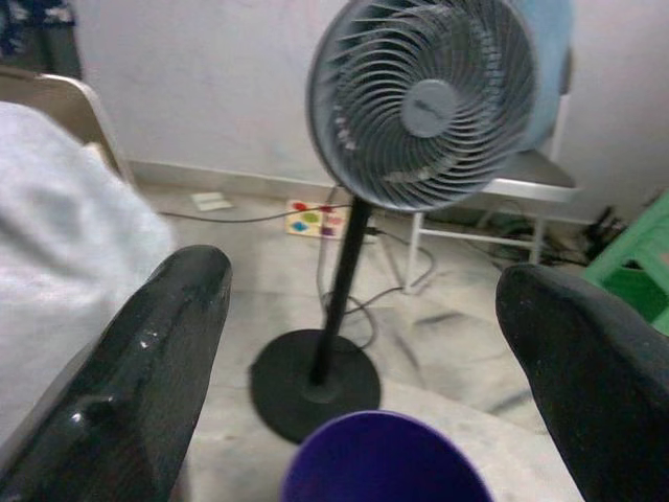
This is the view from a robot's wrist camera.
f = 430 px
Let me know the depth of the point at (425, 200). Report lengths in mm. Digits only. 520
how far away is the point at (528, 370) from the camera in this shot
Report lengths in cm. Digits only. 8.9
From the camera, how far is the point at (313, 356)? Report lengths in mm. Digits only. 972
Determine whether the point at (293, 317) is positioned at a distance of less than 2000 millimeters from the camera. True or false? true
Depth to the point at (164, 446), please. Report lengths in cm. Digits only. 6.8
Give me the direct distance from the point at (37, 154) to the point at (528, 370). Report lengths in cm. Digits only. 20.8
